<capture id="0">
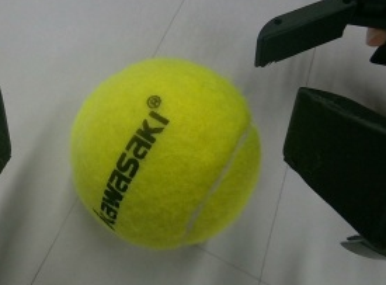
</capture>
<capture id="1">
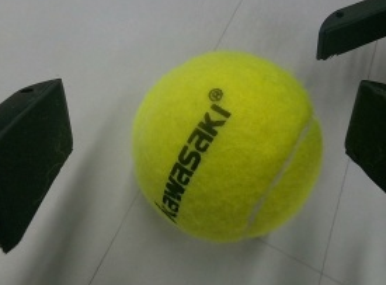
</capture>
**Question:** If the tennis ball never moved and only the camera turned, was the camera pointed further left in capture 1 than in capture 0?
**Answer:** yes

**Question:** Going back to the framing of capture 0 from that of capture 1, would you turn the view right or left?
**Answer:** right

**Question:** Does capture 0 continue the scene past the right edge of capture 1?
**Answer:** yes

